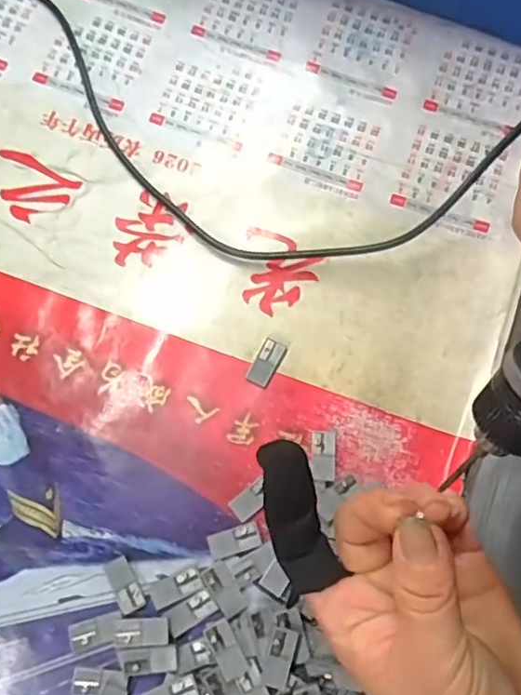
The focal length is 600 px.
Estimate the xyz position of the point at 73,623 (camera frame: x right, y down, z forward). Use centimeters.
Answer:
(-9.8, 14.6, 31.4)

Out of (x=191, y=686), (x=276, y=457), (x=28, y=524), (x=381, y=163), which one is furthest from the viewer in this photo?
(x=381, y=163)

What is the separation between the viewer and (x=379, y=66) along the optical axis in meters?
0.403

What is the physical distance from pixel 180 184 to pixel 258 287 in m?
0.084

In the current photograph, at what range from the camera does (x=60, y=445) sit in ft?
1.112

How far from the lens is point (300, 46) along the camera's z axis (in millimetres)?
407

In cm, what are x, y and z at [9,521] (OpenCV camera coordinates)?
(-13.8, 9.6, 32.9)

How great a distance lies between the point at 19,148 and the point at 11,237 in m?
0.061

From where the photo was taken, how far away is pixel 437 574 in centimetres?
21.0

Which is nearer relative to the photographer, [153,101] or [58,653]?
[58,653]

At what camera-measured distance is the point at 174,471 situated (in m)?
0.337

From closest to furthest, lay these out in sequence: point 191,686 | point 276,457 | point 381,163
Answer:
point 276,457 → point 191,686 → point 381,163

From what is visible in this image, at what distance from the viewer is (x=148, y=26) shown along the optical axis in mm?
411

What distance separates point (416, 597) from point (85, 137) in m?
0.331

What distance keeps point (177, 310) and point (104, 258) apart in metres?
0.056

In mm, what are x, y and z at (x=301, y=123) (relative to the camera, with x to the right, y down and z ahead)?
(27, -145, 392)

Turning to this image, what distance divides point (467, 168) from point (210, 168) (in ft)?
0.534

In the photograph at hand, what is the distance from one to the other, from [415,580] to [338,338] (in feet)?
0.553

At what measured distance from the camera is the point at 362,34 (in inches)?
16.14

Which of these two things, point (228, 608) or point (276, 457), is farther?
point (228, 608)

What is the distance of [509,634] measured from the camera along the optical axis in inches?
9.12

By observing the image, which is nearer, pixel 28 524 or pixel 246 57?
pixel 28 524

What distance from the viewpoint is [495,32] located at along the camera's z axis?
39.9 cm
